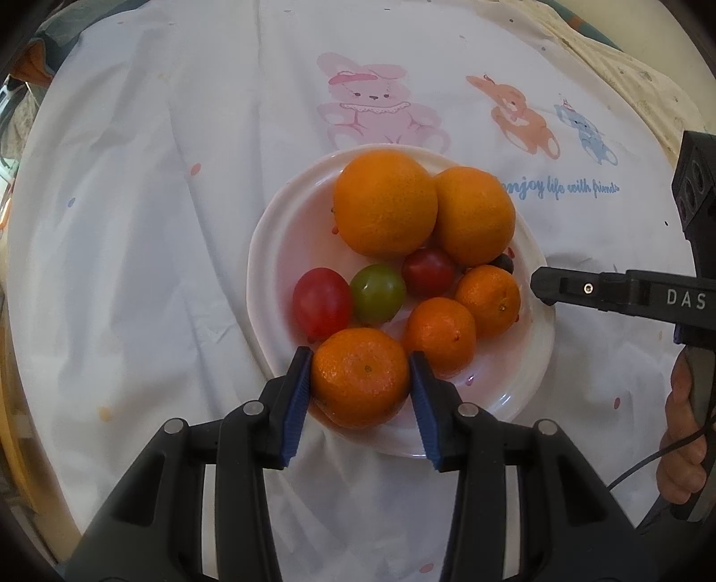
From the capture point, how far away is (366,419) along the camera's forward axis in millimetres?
97

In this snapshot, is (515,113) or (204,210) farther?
(515,113)

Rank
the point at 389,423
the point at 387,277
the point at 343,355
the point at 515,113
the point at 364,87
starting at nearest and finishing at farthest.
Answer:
the point at 343,355 → the point at 389,423 → the point at 387,277 → the point at 364,87 → the point at 515,113

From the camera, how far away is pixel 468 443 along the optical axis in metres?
0.064

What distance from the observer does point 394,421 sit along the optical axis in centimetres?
12.8

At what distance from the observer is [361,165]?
0.430 feet

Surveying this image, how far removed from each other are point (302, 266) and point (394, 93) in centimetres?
19.4

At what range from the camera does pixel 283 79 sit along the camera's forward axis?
194 millimetres

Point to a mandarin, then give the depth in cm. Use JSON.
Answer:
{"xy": [360, 376], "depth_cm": 9.8}

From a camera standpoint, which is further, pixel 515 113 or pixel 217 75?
pixel 515 113

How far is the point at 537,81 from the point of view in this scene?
0.910 ft

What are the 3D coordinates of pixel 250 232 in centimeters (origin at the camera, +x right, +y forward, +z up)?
(-6.5, 15.4, 3.3)

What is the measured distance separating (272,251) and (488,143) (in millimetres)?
214

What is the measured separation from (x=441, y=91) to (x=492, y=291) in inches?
8.69

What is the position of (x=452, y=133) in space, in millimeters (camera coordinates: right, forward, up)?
(84, 210, 138)

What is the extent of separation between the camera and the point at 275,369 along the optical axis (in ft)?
0.379

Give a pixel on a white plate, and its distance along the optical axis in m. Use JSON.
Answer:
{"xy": [269, 251], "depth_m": 0.140}

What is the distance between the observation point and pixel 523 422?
0.149 metres

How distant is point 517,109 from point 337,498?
1.316 ft
